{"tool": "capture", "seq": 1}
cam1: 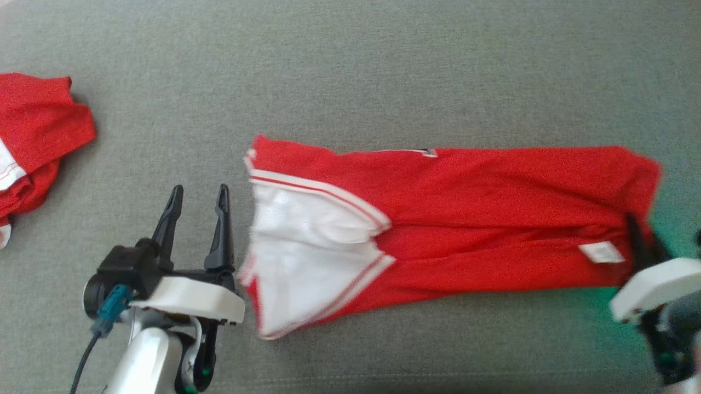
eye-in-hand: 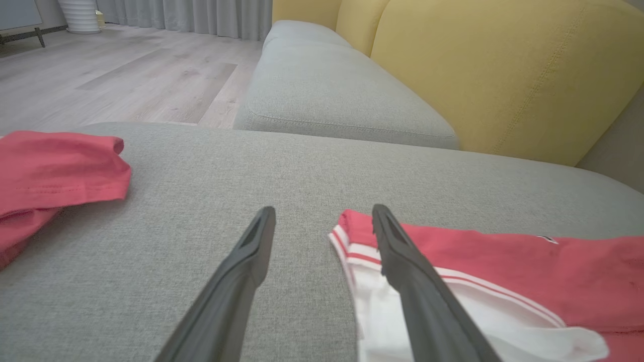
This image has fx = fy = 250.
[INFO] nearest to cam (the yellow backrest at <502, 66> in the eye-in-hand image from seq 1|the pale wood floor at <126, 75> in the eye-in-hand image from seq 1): the yellow backrest
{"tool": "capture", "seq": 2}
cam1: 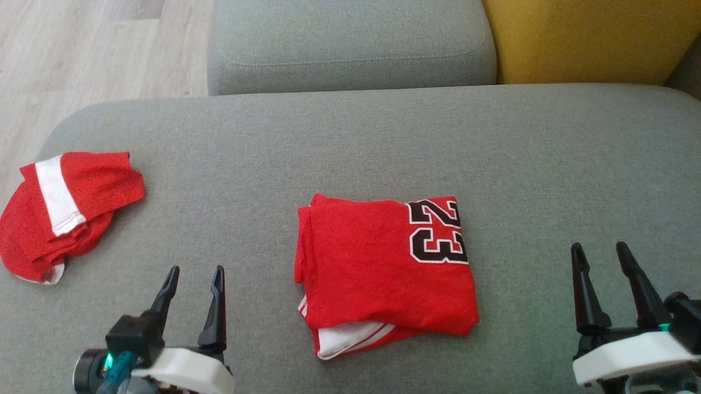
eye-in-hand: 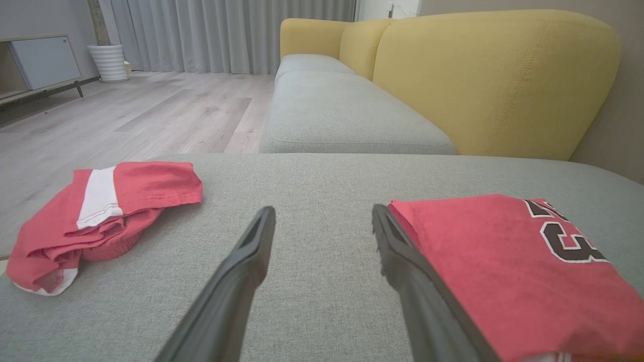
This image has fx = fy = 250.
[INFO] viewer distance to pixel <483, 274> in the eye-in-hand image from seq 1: 19.4 cm
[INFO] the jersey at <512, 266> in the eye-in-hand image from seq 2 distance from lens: 20.3 cm
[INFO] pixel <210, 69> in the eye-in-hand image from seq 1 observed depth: 188.5 cm
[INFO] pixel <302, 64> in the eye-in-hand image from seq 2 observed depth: 177.6 cm
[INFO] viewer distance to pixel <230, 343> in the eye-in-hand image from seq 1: 6.1 cm
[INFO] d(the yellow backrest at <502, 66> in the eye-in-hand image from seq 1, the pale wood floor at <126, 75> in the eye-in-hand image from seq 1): 198.3 cm
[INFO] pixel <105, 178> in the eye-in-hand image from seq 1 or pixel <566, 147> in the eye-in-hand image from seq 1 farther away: pixel <566, 147> in the eye-in-hand image from seq 1
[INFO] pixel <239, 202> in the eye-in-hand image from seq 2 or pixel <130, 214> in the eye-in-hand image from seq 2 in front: pixel <130, 214> in the eye-in-hand image from seq 2
